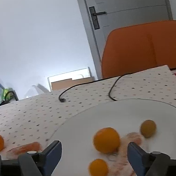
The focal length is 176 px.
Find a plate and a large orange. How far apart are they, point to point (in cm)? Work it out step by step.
Plate: pixel (165, 116), depth ≈ 25.7 cm
Large orange: pixel (107, 139), depth ≈ 23.5 cm
Offset across the image ≈ 9.8 cm
Depth offset = 25.7 − 23.5 = 2.2 cm
Straight-line distance = √(offset across the image² + depth offset²) = √(9.8² + 2.2²) = 10.0 cm
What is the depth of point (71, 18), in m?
1.562
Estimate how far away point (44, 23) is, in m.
1.587
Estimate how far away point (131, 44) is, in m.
0.706
